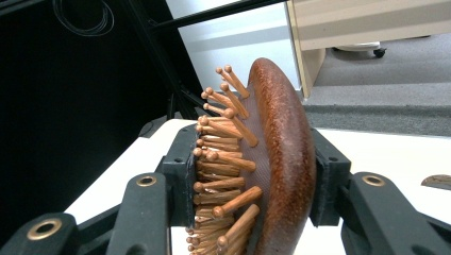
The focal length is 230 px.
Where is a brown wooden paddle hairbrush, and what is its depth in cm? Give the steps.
Position in the image: (254, 151)
Endpoints: (193, 153), (313, 161)
Size in pixels = sqrt((313 - 193)^2 + (161 - 153)^2) = 120 px
True size: about 4.3 cm
Depth = focal length * true size / size in pixels = 230 * 4.3 / 120 = 8.2 cm
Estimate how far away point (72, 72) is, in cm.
117.6
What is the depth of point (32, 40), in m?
1.033
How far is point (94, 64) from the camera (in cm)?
125.0
